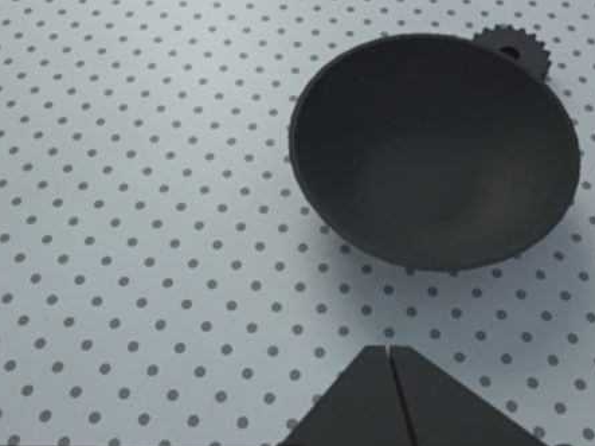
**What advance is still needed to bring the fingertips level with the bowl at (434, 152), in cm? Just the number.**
17.0

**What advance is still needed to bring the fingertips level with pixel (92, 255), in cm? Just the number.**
12.8

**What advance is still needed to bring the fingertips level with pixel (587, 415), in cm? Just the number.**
8.9

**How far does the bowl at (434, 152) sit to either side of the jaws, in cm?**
right: 3.7

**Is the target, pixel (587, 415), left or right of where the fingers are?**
right

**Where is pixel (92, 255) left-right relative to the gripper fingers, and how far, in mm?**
left: 137

